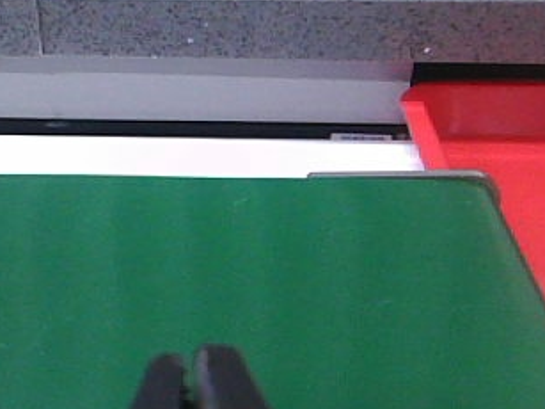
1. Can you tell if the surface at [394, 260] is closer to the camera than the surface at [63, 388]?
Nope.
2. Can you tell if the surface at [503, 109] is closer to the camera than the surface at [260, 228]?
Nope.
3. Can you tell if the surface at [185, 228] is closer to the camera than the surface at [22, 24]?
Yep.
